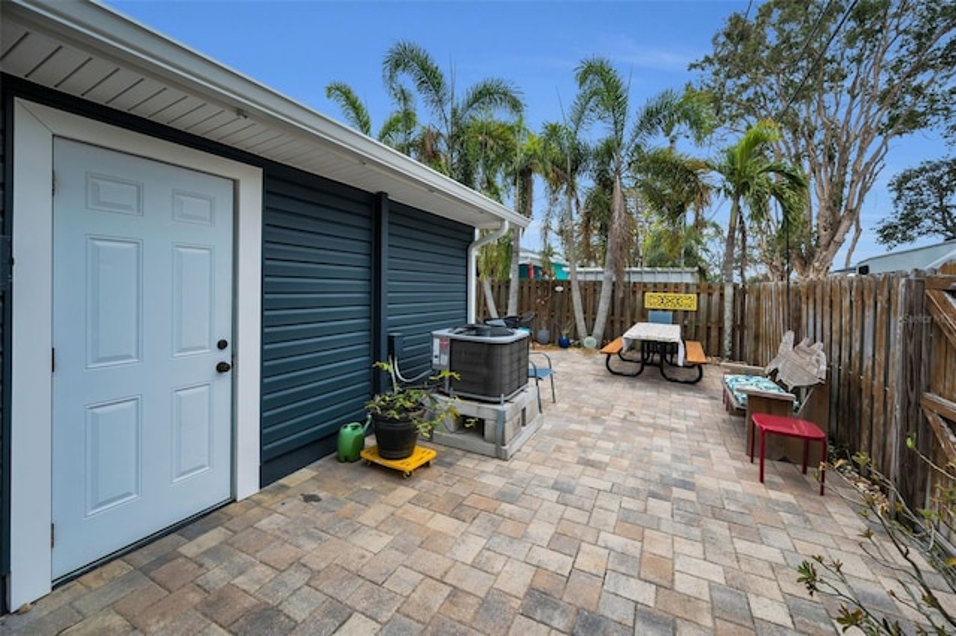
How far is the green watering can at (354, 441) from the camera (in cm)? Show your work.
Endpoints: (367, 414), (355, 461)
Actual span ~ 38.3 cm
Span in pixels = sqrt((367 - 355)**2 + (461 - 414)**2) = 49 px
Focal length ~ 410 px
Distance = focal length * actual span / span in pixels = 410 * 38.3 / 49 = 320.5 cm
